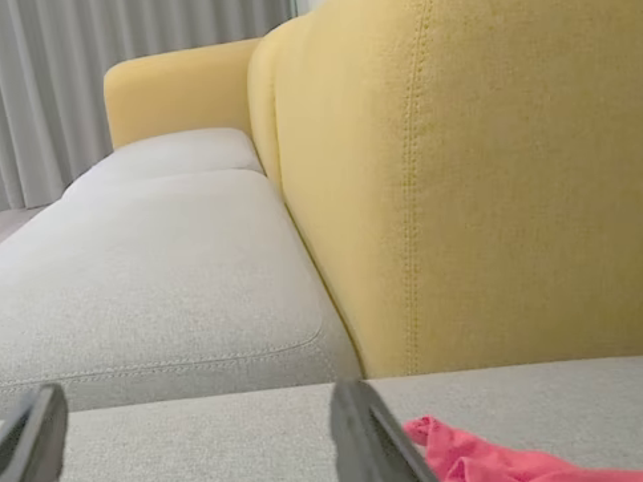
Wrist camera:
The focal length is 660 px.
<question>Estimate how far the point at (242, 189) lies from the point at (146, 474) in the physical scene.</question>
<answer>~103.4 centimetres.</answer>
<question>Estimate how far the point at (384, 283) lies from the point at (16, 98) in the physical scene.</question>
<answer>~353.5 centimetres.</answer>
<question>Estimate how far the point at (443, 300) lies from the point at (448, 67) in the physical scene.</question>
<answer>~18.2 centimetres.</answer>
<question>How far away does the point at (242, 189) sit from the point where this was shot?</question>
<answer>~134.4 centimetres.</answer>
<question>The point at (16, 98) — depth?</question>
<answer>~356.9 centimetres.</answer>
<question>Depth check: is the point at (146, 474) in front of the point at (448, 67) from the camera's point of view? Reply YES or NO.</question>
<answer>YES.</answer>
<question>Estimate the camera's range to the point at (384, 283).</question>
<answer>~61.3 centimetres.</answer>
